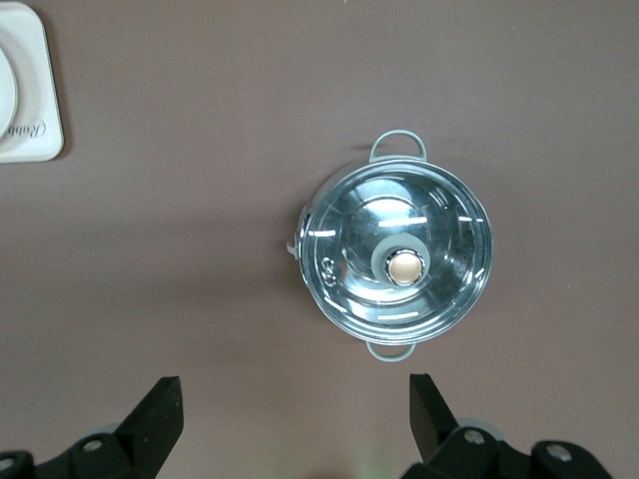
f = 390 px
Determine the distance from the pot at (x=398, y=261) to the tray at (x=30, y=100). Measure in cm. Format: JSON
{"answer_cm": 59.6}
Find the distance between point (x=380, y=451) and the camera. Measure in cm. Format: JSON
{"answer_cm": 69.1}
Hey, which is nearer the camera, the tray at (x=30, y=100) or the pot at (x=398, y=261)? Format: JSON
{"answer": "pot"}
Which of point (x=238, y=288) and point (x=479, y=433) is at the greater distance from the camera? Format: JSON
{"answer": "point (x=238, y=288)"}
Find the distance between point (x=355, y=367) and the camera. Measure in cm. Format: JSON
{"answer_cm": 66.1}
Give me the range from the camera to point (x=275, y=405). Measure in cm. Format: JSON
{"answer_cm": 67.6}
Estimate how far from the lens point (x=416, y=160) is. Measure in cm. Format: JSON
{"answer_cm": 47.4}
